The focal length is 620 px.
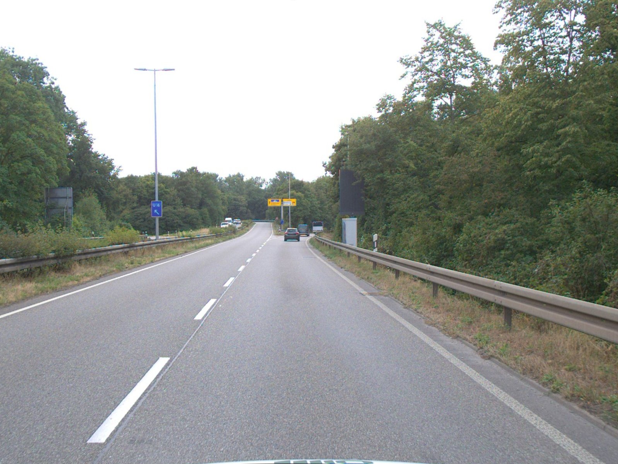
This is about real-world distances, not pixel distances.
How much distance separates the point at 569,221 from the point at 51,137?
43.6m

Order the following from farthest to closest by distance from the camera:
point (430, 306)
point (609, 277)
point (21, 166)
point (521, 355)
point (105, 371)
point (21, 166) → point (609, 277) → point (430, 306) → point (521, 355) → point (105, 371)

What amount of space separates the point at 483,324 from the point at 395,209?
82.9 ft

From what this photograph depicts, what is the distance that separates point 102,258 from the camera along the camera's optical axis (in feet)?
72.3

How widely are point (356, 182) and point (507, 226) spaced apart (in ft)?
61.0

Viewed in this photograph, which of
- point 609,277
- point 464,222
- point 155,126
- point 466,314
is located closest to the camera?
point 466,314

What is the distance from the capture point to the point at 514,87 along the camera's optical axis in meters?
25.9

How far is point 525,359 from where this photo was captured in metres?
6.80

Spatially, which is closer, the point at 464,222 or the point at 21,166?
the point at 464,222

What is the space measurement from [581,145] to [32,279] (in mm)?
20486

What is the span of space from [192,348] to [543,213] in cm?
1736

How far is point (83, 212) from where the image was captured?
6806 centimetres

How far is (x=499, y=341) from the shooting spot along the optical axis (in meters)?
7.79

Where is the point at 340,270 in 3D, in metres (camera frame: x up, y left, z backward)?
(-1.32, -1.13, -22.69)

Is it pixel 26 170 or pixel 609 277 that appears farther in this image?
pixel 26 170

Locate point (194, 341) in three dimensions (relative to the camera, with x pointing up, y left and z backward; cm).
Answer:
(-138, 151, -821)

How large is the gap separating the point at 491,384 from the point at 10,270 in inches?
473

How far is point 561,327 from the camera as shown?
7836 mm

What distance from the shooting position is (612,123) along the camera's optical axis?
101 ft

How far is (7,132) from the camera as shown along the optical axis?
174 feet

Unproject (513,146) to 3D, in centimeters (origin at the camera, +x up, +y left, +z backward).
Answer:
(346, -870, -2682)

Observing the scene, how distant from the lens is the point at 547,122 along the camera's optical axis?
25.2 metres

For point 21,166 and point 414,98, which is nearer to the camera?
point 414,98
